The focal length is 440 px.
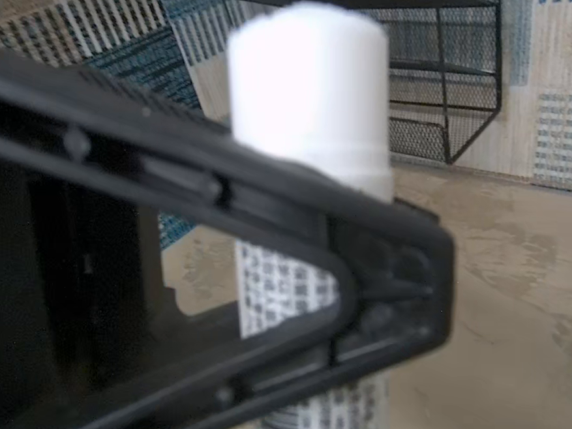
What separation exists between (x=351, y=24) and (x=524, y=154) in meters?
0.590

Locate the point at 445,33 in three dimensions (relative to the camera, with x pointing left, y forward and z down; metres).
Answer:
(-0.200, 0.560, -0.206)

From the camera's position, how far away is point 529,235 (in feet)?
1.537

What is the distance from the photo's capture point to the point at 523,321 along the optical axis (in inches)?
14.92

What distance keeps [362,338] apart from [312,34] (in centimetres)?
3.8

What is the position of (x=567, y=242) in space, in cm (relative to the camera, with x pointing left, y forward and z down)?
(-29.8, 44.2, 2.8)

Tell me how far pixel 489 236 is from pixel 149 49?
524 mm

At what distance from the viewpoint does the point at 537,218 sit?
487 mm

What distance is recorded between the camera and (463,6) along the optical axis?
0.489 metres

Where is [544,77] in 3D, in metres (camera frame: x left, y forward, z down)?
(-0.303, 0.512, -0.147)

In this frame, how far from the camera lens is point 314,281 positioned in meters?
0.060

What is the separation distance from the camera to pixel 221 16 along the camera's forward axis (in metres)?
0.748

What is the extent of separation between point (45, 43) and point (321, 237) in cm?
64.4

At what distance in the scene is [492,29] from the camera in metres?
0.513

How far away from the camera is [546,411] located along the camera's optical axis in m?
0.306

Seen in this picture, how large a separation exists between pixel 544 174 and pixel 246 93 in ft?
1.965

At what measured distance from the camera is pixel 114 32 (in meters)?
0.645
